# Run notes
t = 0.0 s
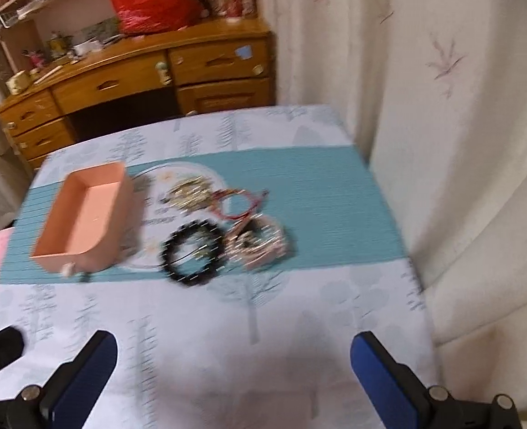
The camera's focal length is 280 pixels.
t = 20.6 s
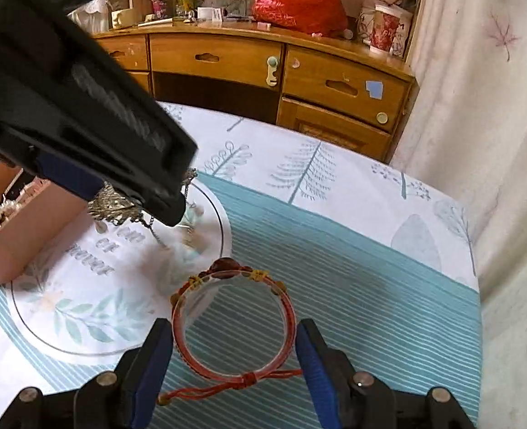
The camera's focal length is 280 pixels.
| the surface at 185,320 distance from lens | 16.6 cm |
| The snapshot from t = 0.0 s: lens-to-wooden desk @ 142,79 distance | 85.9 cm |
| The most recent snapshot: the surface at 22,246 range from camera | 16.5 cm |
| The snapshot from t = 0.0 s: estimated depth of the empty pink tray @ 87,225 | 38.3 cm |
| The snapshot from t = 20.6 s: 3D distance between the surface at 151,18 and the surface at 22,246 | 133.5 cm |
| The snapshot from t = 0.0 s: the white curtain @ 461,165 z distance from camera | 22.4 cm |
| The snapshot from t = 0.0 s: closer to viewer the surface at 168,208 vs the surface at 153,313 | the surface at 153,313 |
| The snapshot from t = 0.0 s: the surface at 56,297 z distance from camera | 30.5 cm |
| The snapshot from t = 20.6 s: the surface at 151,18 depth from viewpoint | 101.7 cm |
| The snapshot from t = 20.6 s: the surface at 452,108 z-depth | 32.9 cm |
